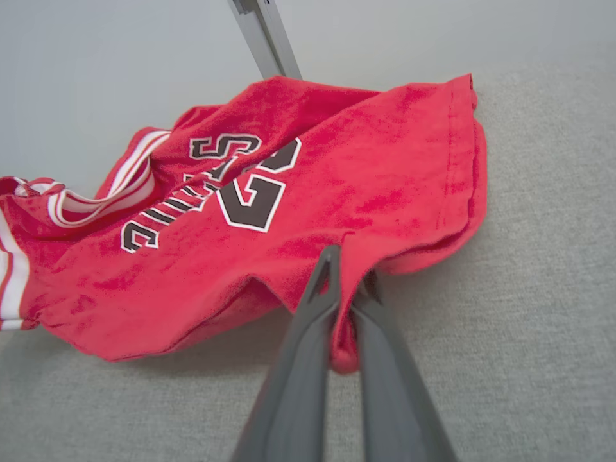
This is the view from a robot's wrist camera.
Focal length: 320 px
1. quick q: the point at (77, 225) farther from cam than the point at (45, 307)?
yep
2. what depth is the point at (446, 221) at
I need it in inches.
7.1
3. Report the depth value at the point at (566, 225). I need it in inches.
6.3
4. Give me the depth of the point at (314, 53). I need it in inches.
24.6
